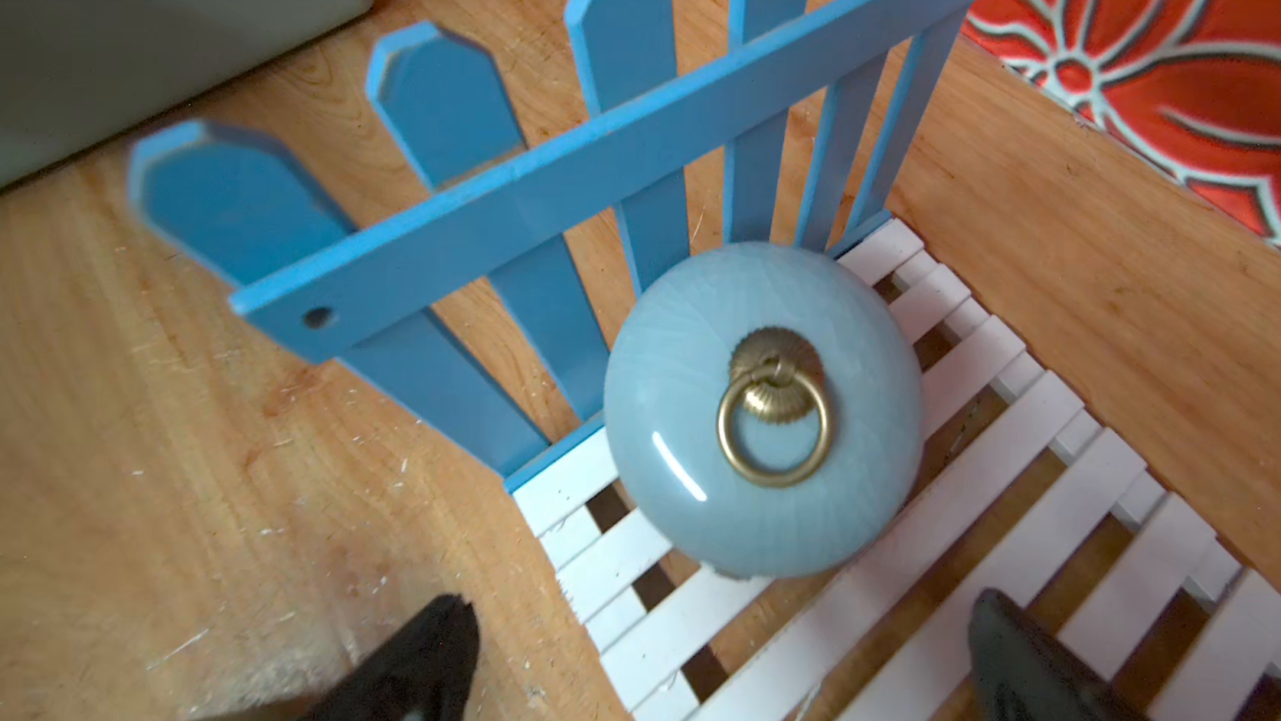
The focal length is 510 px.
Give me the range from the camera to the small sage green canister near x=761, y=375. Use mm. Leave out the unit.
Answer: 114
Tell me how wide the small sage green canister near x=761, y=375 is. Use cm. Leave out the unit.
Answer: 8
